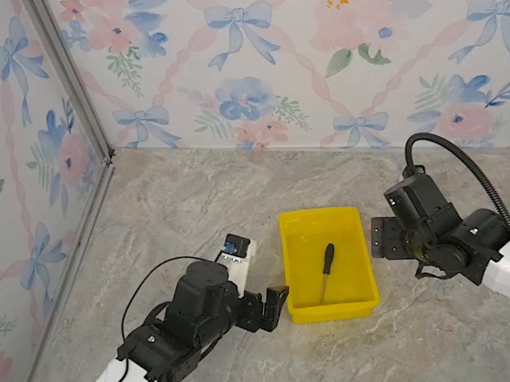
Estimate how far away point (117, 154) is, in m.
1.252
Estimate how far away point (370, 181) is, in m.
1.170
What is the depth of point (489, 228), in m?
0.546
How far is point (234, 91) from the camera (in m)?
1.119
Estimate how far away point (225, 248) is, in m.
0.674
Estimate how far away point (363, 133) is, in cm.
122.3
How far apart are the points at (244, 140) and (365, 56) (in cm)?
39.0
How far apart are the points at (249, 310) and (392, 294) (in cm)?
38.4
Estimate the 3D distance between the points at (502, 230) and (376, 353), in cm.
44.5
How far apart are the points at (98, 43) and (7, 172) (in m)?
0.351
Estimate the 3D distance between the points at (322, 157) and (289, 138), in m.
0.106
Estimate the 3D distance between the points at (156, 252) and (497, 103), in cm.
90.3
